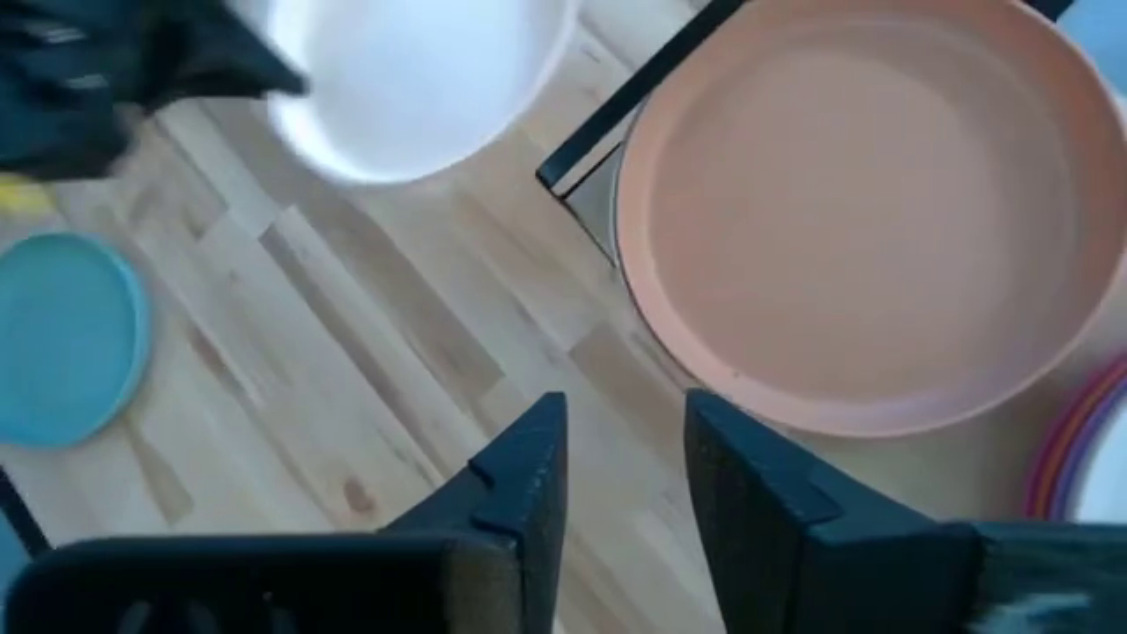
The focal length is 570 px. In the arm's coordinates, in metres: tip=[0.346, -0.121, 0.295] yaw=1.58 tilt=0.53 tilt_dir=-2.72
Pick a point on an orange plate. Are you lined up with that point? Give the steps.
Orange plate: at (874, 175)
Where the gripper would land: (686, 394)
Offset right in the picture ≈ 0.089 m
Offset up in the picture ≈ 0.098 m
Picture right, in the arm's axes = (cos(yaw), sin(yaw)) = (cos(1.58), sin(1.58)) = (-0.009, 1.000)
Picture up, in the arm's axes = (-sin(yaw), cos(yaw)) = (-1.000, -0.009)
Move = offset right × picture right + offset up × picture up = 0.089 × (-0.009, 1.000) + 0.098 × (-1.000, -0.009) = (-0.099, 0.088) m
New position = tip + move = (0.346, -0.121) + (-0.099, 0.088) = (0.247, -0.033) m
Length of the move = √((-0.099)² + 0.088²) = 0.132 m
Lined up (within 0.02 m)? 0.132 ≥ 0.02, so no
